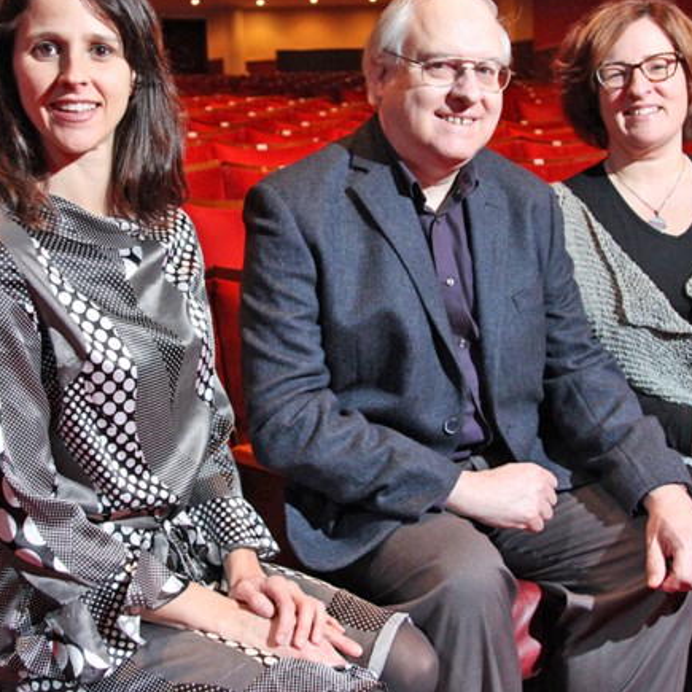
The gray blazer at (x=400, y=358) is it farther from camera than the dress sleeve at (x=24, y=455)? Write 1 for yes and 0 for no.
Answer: 1
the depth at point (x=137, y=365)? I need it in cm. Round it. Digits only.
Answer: 136
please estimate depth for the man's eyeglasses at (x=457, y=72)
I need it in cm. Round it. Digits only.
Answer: 160
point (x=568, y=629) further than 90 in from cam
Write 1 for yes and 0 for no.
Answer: 0
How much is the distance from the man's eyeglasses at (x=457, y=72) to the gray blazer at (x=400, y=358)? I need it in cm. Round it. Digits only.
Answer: 35
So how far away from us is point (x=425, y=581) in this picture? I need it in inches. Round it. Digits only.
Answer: 57
